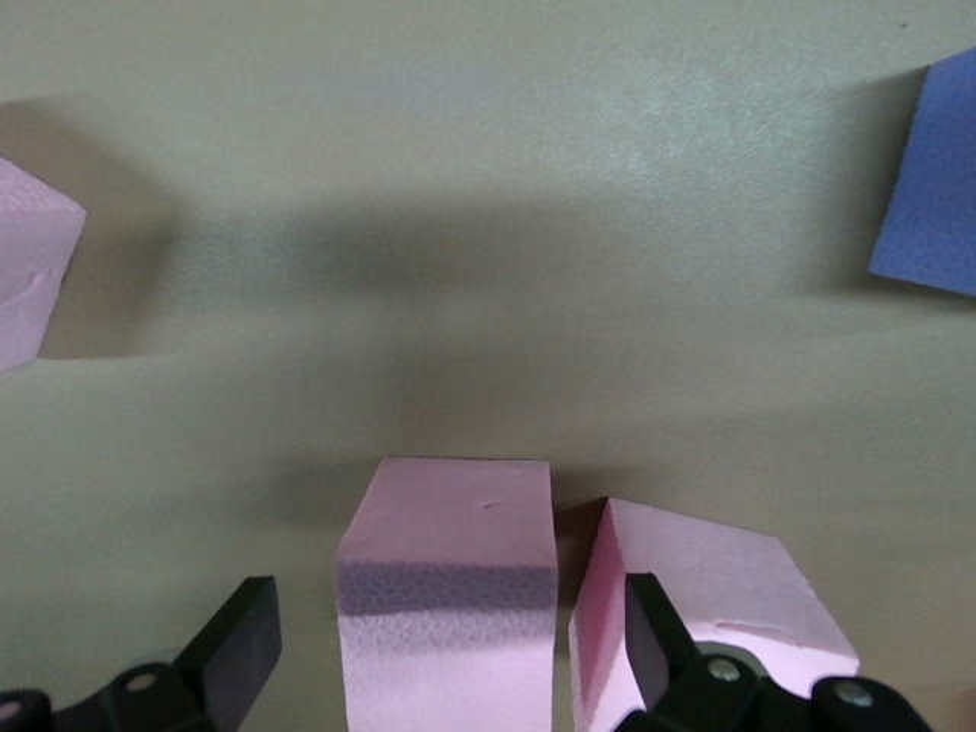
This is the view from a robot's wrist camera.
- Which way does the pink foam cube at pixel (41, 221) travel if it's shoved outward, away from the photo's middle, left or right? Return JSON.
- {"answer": "left"}
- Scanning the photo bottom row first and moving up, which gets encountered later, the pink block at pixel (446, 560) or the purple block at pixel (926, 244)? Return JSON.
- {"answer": "the purple block"}
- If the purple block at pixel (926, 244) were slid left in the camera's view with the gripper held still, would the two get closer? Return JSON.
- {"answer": "yes"}
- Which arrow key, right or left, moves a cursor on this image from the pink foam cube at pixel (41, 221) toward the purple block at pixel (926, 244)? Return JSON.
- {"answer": "right"}
